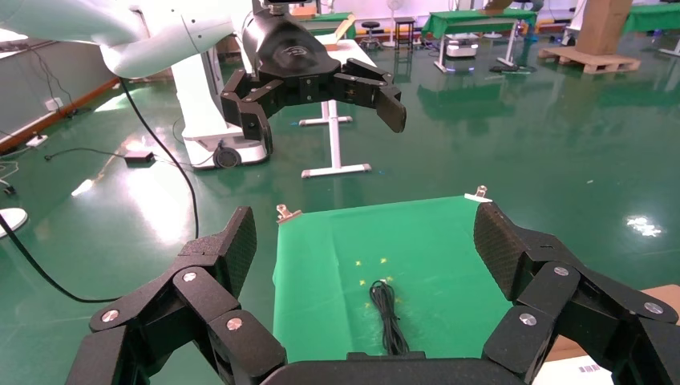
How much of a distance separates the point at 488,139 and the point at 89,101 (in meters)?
3.74

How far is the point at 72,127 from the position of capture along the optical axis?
288.7 centimetres

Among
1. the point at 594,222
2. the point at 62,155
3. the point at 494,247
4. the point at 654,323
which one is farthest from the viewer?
the point at 62,155

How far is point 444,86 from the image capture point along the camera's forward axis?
3335 millimetres

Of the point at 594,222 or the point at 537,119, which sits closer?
the point at 594,222

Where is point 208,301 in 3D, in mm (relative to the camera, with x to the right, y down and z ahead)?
(-34, 27, 89)

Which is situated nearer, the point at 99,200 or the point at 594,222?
the point at 594,222

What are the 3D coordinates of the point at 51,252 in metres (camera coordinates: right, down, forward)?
(-1.334, 0.256, 1.589)

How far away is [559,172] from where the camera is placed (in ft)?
6.42

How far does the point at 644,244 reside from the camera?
4.754 feet

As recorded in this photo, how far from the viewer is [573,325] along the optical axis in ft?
0.32

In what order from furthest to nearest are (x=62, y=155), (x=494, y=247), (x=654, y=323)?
1. (x=62, y=155)
2. (x=494, y=247)
3. (x=654, y=323)

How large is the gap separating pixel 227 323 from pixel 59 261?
6.284ft

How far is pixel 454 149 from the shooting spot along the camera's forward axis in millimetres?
2241

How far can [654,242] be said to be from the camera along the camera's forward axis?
4.787ft

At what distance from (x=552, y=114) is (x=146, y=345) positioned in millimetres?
3165

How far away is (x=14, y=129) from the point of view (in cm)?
277.7

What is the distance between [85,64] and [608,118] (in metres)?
4.91

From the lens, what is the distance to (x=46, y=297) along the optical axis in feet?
4.53

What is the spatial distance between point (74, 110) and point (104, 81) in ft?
2.92

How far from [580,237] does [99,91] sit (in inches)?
178.33

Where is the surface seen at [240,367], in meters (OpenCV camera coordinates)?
(-0.021, 0.035, 0.071)

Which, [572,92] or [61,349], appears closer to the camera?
[61,349]
